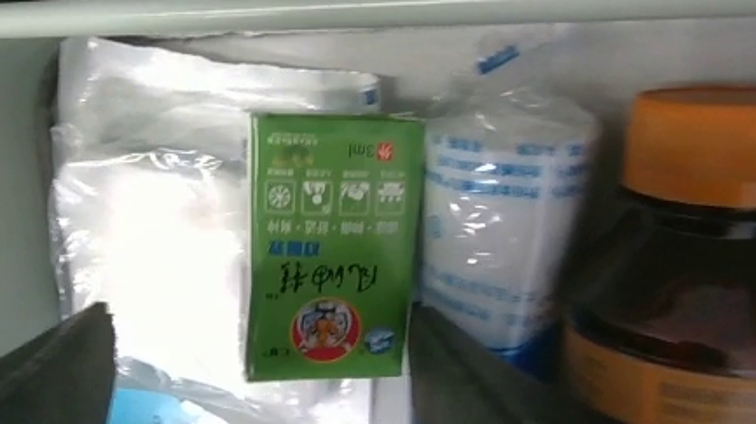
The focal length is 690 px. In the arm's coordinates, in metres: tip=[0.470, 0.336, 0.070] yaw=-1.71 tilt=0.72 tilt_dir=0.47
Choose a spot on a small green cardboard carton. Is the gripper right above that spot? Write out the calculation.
Small green cardboard carton: at (334, 220)
Going straight down, the gripper lands at: (261, 318)
Gap right in the image: about 0.015 m
Gap up in the image: about 0.023 m
Image right, in the arm's axes = (cos(yaw), sin(yaw)) = (cos(-1.71), sin(-1.71)) = (-0.139, -0.990)
Image up, in the arm's axes = (-sin(yaw), cos(yaw)) = (0.990, -0.139)
Move = gap right * image right + gap up * image up = 0.015 * (-0.139, -0.990) + 0.023 * (0.990, -0.139) = (0.021, -0.018) m
Goal = tip + move = (0.470, 0.336) + (0.021, -0.018) = (0.491, 0.318) m
Length of the move = sqrt(0.021^2 + (-0.018)^2) = 0.028 m
Lined up (within 0.02 m)? 0.028 >= 0.02, so no
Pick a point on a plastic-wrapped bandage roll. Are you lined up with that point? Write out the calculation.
Plastic-wrapped bandage roll: at (508, 212)
Going straight down, the gripper lands at: (261, 318)
Gap right in the image: about 0.049 m
Gap up in the image: about 0.028 m
Image right, in the arm's axes = (cos(yaw), sin(yaw)) = (cos(-1.71), sin(-1.71)) = (-0.139, -0.990)
Image up, in the arm's axes = (-sin(yaw), cos(yaw)) = (0.990, -0.139)
Move = gap right * image right + gap up * image up = 0.049 * (-0.139, -0.990) + 0.028 * (0.990, -0.139) = (0.021, -0.052) m
Goal = tip + move = (0.470, 0.336) + (0.021, -0.052) = (0.491, 0.284) m
Length of the move = sqrt(0.021^2 + (-0.052)^2) = 0.056 m
Lined up (within 0.02 m)? 0.056 >= 0.02, so no
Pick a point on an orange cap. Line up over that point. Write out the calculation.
Orange cap: at (727, 150)
Going straight down, the gripper lands at: (261, 318)
Gap right in the image: about 0.080 m
Gap up in the image: about 0.043 m
Image right, in the arm's axes = (cos(yaw), sin(yaw)) = (cos(-1.71), sin(-1.71)) = (-0.139, -0.990)
Image up, in the arm's axes = (-sin(yaw), cos(yaw)) = (0.990, -0.139)
Move = gap right * image right + gap up * image up = 0.080 * (-0.139, -0.990) + 0.043 * (0.990, -0.139) = (0.031, -0.085) m
Goal = tip + move = (0.470, 0.336) + (0.031, -0.085) = (0.501, 0.251) m
Length of the move = sqrt(0.031^2 + (-0.085)^2) = 0.090 m
Lined up already (within 0.02 m)? 0.090 >= 0.02, so no
